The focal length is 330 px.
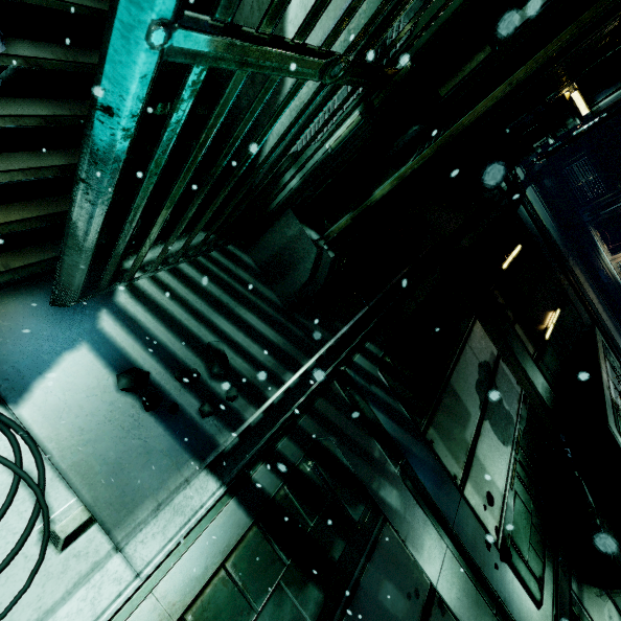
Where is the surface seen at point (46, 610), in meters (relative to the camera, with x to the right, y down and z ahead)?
(-1.04, 1.18, 1.28)

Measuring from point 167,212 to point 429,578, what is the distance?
10.4 feet

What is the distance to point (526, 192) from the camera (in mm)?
8267

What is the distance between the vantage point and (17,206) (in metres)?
1.60

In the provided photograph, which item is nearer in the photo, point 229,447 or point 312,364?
point 229,447

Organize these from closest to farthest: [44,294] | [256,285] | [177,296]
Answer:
[44,294] < [177,296] < [256,285]

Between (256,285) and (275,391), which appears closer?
(275,391)

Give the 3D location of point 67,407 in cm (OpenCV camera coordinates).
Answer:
(-116, 46, 157)

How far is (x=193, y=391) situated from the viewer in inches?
78.0

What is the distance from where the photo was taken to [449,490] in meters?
3.13

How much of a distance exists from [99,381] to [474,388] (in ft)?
13.3

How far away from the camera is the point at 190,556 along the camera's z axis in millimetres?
1644

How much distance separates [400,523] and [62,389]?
8.27ft

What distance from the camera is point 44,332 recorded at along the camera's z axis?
163 cm

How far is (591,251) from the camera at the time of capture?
35.2ft

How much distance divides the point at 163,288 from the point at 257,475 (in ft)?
4.29

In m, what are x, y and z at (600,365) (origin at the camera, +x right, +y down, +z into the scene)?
(5.56, 1.06, 6.43)

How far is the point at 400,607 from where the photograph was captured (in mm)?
2286

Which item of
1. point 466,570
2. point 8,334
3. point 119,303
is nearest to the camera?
point 8,334

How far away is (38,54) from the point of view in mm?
1480

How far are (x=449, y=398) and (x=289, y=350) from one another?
2.19 metres

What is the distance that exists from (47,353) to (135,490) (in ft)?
2.60

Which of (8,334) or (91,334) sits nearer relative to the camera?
(8,334)
